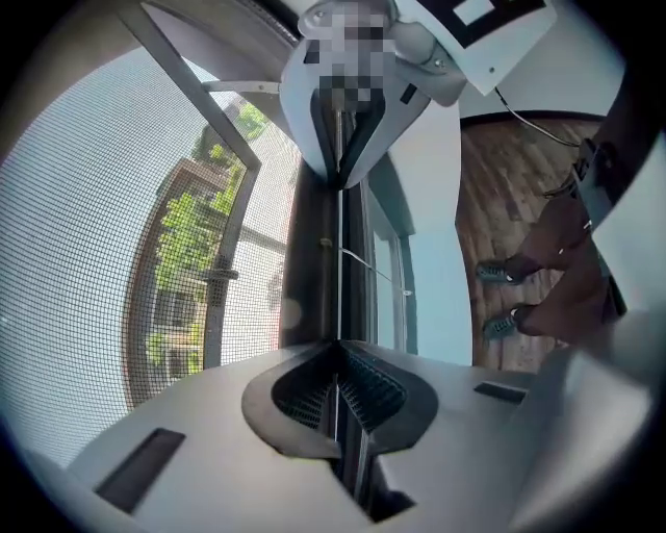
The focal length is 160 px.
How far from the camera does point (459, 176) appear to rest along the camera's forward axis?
18.37 inches

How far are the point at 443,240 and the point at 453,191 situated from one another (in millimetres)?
378

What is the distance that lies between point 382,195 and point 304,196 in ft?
2.007

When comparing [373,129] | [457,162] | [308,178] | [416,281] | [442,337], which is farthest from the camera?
[416,281]

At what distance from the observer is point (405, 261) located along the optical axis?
3.116 ft

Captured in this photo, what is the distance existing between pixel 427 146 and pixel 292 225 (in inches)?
21.60

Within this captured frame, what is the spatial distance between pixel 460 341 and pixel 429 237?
0.634m

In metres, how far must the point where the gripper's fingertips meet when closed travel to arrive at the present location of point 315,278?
0.049

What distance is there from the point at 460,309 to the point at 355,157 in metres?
0.959

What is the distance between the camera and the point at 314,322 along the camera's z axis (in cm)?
10.5

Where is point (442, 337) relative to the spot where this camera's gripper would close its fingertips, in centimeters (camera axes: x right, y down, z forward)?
(59.1, 33.8, 60.5)

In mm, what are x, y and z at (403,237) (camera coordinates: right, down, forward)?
(464, -187, 981)

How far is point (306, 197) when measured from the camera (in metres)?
0.122

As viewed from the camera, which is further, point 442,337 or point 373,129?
point 442,337

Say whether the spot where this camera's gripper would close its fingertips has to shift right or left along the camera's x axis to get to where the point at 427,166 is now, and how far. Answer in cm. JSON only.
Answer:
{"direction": "right", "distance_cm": 32.7}

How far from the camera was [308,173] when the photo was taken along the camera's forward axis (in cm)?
12.5

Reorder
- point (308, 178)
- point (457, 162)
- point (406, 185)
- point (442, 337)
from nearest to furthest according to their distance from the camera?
1. point (308, 178)
2. point (457, 162)
3. point (406, 185)
4. point (442, 337)

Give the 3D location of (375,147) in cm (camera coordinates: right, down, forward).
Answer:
(3.0, -8.5, 9.5)

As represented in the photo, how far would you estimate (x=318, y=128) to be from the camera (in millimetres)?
99

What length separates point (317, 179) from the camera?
128mm

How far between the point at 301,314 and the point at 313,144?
0.130 m

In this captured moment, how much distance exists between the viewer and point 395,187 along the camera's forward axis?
0.581 meters

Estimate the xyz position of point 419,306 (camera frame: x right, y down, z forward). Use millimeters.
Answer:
(505, 235, 834)

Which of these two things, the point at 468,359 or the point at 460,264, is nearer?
the point at 468,359

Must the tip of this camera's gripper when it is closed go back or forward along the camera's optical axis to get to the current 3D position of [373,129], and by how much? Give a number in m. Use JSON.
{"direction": "back", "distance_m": 0.025}

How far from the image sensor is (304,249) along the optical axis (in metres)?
0.114
